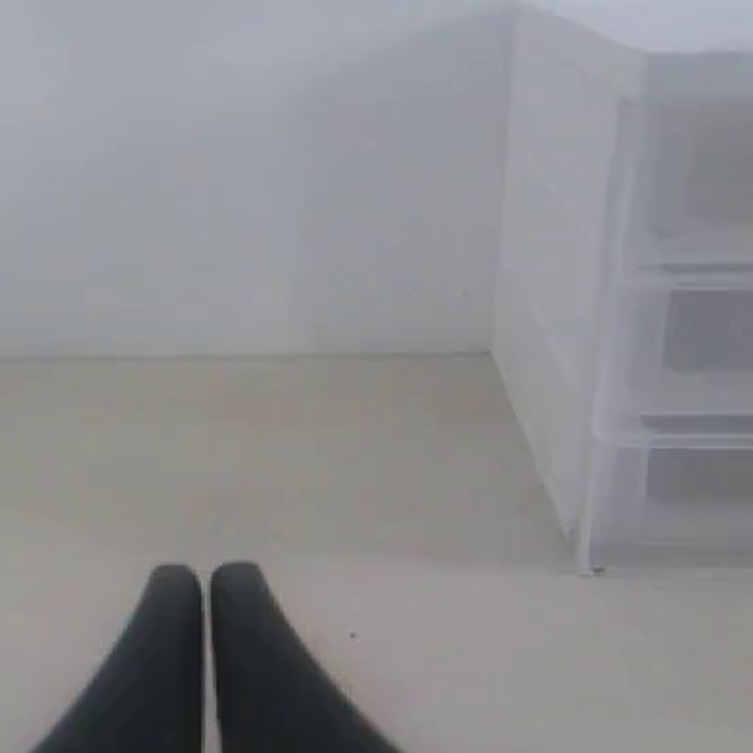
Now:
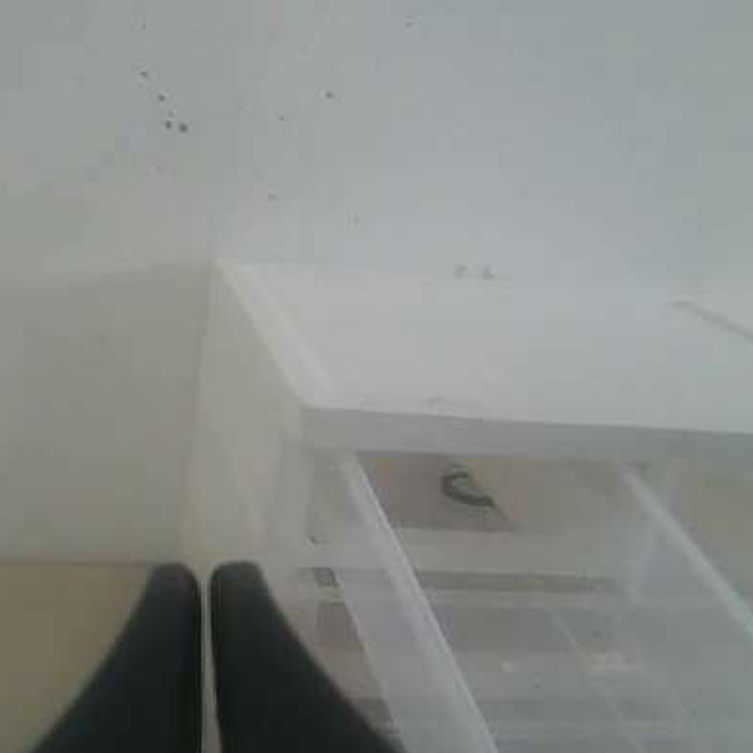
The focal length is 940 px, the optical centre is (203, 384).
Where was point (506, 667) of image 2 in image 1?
out of view
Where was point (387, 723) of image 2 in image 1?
out of view
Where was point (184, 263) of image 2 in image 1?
[488, 4]
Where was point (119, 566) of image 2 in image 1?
[431, 352]
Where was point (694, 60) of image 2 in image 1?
out of view
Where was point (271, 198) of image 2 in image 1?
out of view
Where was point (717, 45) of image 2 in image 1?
out of view
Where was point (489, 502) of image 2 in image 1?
out of view
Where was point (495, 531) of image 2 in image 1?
out of view
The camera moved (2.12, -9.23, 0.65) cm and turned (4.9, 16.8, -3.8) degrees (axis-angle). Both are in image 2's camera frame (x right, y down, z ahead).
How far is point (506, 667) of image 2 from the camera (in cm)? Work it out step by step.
In image 1: out of view, so can't triangulate
Depth ≈ 47.4 cm
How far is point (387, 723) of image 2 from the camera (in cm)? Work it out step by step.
In image 1: out of view, so can't triangulate
Depth ≈ 47.2 cm
